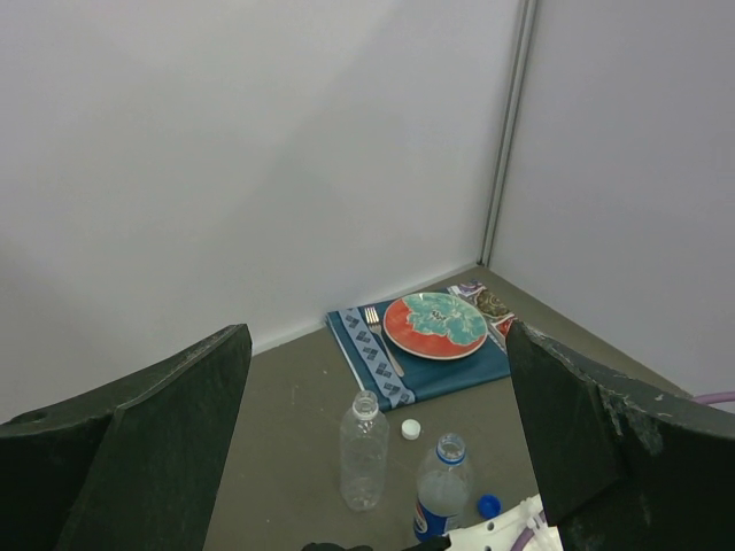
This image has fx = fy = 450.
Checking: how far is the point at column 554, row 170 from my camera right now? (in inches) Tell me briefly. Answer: Close to 39.1 inches.
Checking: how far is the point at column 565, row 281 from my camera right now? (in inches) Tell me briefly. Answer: Close to 41.2 inches.
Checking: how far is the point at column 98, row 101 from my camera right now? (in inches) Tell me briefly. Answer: Close to 23.4 inches.
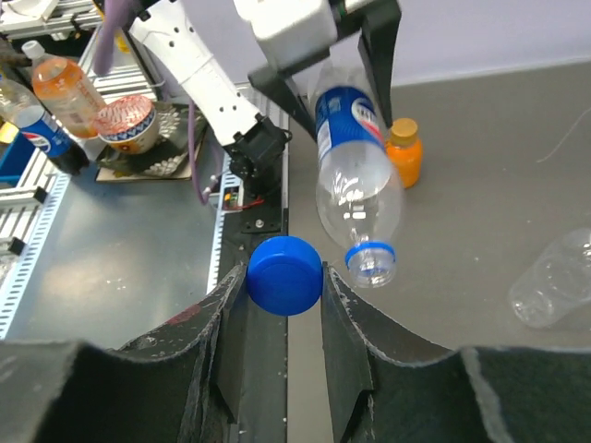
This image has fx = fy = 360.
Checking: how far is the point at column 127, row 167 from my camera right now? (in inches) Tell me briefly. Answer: Close to 27.8 inches.
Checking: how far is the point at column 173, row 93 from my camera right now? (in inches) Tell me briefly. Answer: Close to 33.5 inches.
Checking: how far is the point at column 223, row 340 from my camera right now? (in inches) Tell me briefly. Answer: Close to 3.3 inches.
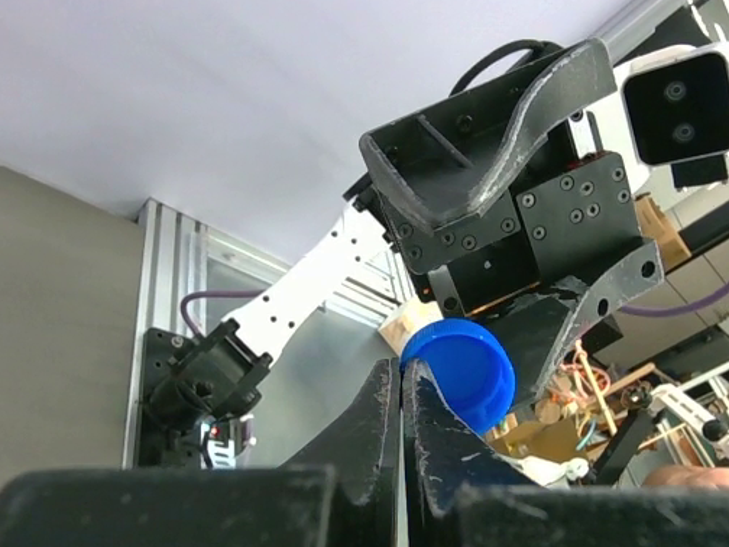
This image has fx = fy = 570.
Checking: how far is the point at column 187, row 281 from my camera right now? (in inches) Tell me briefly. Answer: Close to 30.0 inches.
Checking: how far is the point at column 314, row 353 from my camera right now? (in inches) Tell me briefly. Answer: Close to 34.2 inches.
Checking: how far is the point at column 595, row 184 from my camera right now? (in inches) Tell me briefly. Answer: Close to 9.2 inches.
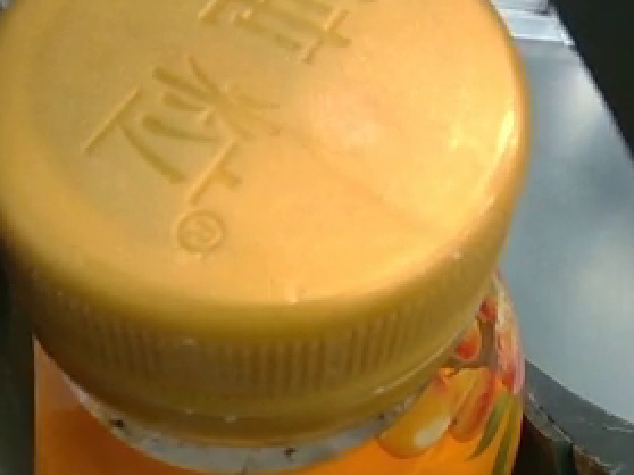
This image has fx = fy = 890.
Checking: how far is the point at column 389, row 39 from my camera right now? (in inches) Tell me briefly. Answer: Close to 2.6 inches.
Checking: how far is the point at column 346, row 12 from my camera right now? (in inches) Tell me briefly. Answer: Close to 2.6 inches.
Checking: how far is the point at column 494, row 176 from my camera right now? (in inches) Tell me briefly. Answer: Close to 2.4 inches.
